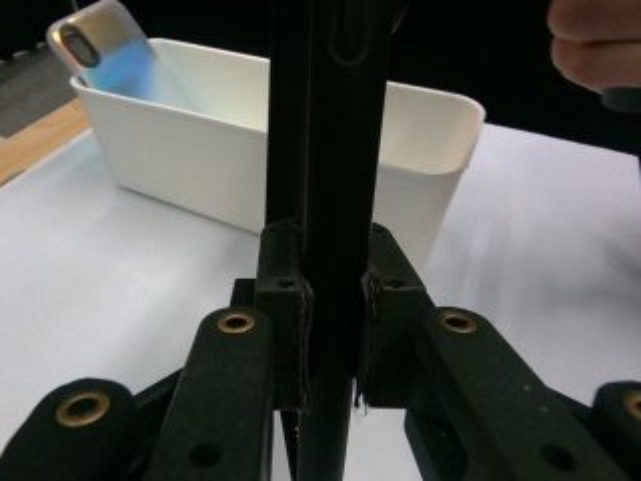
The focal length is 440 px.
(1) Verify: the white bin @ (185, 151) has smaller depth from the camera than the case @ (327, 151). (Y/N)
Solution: N
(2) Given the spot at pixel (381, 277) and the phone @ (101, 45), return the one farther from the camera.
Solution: phone @ (101, 45)
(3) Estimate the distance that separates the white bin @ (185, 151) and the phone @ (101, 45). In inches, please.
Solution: 4.3
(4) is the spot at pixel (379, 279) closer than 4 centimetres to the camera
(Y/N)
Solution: N
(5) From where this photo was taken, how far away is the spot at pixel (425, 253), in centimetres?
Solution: 27.8
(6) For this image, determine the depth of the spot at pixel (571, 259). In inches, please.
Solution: 12.9
